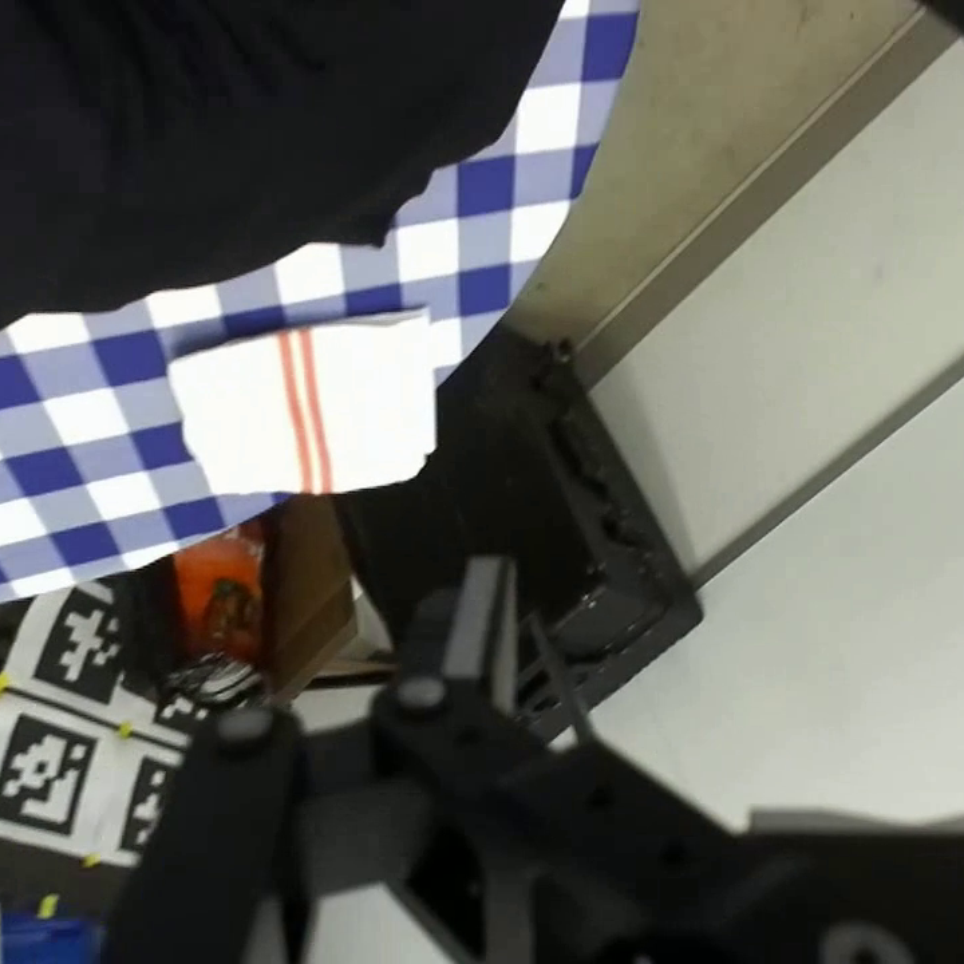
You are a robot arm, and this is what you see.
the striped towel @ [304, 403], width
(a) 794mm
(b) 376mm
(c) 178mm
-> c
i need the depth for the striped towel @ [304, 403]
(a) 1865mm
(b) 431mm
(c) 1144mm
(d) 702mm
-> d
